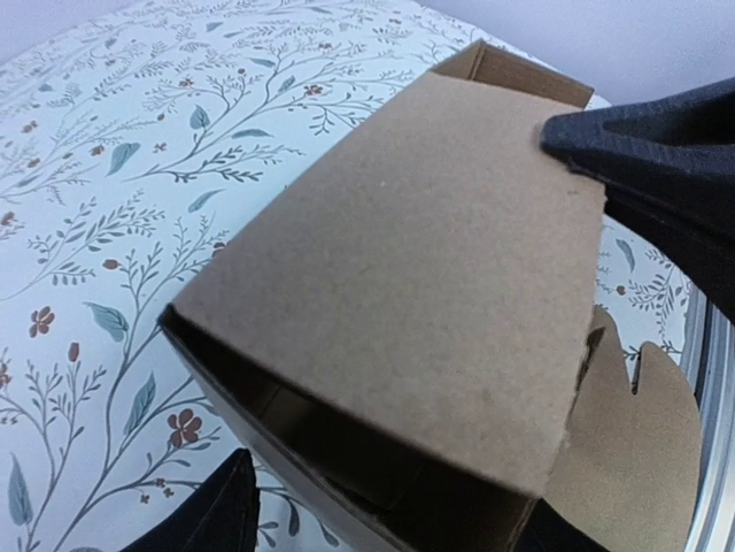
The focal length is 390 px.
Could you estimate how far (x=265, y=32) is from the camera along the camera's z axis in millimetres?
342

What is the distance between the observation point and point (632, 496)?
0.134 meters

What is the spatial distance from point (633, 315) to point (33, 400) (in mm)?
323

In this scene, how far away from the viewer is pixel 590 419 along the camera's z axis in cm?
15.6

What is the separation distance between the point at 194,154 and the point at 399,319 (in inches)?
8.62

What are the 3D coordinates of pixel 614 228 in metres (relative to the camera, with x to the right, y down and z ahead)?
(0.182, -0.030, 0.243)

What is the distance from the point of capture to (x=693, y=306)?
0.213 m

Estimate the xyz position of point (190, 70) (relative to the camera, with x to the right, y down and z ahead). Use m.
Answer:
(-0.150, -0.171, 0.285)

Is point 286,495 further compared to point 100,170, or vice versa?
point 100,170

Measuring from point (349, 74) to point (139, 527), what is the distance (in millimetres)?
334

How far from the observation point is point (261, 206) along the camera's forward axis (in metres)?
0.206

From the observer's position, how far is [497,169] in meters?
0.074

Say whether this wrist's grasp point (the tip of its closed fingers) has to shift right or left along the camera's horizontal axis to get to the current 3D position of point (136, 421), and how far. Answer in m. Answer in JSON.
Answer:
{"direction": "left", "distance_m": 0.093}

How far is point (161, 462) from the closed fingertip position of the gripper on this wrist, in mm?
89

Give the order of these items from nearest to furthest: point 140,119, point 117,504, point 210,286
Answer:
point 210,286
point 117,504
point 140,119

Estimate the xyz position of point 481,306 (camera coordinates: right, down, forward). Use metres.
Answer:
(0.017, 0.005, 0.053)

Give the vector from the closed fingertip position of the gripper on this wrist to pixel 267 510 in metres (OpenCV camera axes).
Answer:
(-0.036, 0.036, 0.031)

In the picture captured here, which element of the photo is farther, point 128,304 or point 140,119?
point 140,119

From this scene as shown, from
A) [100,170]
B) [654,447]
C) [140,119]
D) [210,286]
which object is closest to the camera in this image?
[210,286]

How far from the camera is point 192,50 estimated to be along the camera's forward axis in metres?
0.309

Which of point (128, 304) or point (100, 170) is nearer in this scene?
point (128, 304)

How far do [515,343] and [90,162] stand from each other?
27.1cm

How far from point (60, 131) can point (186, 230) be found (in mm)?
168

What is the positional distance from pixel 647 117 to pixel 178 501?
192mm

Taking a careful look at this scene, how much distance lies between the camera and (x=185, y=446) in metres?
0.132

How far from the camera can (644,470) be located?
0.141m

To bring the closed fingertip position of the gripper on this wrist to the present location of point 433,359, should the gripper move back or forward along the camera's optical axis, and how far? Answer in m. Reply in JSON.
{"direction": "back", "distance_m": 0.044}
